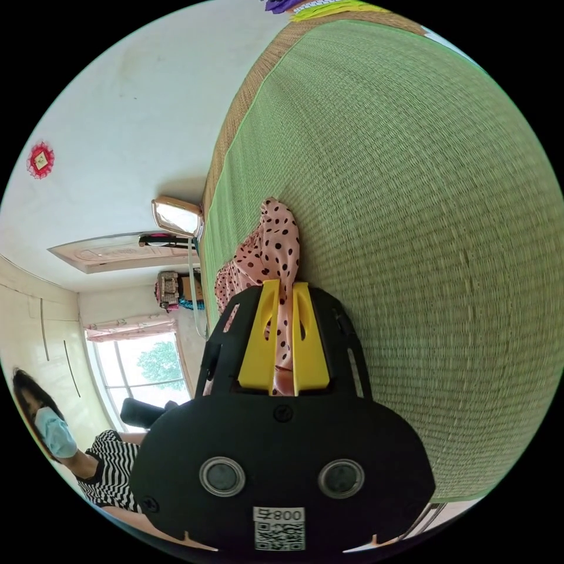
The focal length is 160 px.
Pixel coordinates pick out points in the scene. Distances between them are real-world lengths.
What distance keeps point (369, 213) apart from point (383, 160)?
5.1 centimetres

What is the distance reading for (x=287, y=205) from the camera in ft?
0.746

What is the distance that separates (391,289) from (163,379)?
487.0 cm

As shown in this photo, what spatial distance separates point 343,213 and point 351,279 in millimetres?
66

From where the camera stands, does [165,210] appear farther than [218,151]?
Yes

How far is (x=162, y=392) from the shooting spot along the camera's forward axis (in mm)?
2956

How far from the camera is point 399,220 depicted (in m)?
0.103

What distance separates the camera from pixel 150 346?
2.999 metres

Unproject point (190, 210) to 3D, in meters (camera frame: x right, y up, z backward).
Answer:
(-0.708, 0.570, -1.045)

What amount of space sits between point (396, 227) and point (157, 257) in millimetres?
3069

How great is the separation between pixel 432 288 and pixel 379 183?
0.095m

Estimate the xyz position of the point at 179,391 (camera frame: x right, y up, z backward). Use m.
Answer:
(-2.691, -2.695, -3.180)

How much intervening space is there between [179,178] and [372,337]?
4.376 feet

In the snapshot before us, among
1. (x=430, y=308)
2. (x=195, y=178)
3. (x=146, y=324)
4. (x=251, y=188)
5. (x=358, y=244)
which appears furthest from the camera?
(x=146, y=324)

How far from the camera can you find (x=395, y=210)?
105 millimetres

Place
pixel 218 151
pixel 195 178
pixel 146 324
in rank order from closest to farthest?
1. pixel 218 151
2. pixel 195 178
3. pixel 146 324

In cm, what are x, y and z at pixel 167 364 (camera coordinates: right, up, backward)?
(-287.3, -192.6, -316.7)

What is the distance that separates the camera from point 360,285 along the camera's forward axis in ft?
0.460

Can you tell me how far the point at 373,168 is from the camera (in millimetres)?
110

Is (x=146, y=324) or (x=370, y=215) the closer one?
(x=370, y=215)

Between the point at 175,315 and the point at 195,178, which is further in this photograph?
the point at 175,315

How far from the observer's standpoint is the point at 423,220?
8.7 cm

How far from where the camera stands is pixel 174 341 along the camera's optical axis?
3.313 meters
